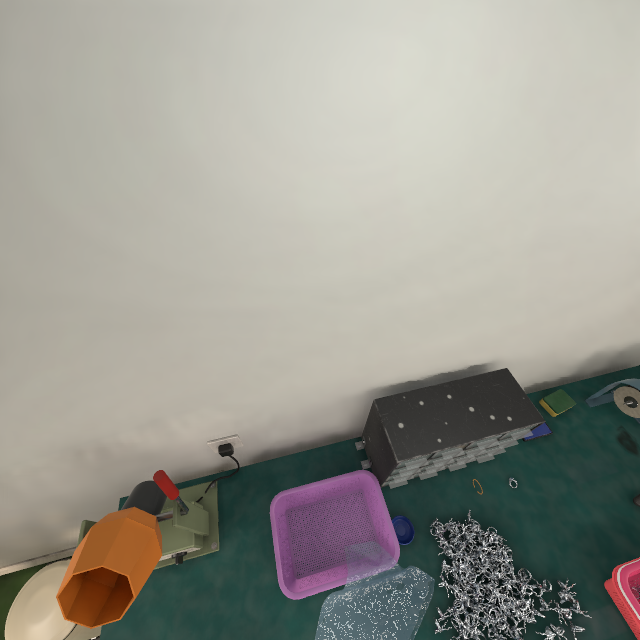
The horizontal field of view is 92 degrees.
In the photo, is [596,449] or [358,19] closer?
[358,19]

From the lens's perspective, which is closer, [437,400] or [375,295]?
[375,295]

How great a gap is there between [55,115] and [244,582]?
1.01 meters

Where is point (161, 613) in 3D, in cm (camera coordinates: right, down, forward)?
(-39.4, 72.9, 75.9)

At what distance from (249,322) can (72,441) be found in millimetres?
511

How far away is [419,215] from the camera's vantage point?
41.8cm

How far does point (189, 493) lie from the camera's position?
918 millimetres

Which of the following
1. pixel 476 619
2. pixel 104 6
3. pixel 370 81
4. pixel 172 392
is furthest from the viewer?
pixel 476 619

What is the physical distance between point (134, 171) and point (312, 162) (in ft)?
0.58

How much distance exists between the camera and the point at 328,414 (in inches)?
35.14

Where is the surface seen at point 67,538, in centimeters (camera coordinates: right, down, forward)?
(-101.5, 87.9, 122.9)

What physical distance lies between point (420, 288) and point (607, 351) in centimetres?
100.7

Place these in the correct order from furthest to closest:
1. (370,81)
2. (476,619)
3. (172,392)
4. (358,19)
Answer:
(476,619)
(172,392)
(370,81)
(358,19)

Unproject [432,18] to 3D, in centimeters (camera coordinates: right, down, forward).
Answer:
(9.6, -25.7, 26.0)

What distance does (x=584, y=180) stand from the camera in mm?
442

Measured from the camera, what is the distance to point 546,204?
1.509ft

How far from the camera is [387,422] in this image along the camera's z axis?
76.1 cm

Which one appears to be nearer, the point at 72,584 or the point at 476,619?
the point at 72,584

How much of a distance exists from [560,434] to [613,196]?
885 millimetres

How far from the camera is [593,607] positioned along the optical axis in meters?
0.77

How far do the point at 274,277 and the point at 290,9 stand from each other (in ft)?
0.90

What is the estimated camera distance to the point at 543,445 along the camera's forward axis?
101.9 cm

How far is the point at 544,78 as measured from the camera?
0.32 m
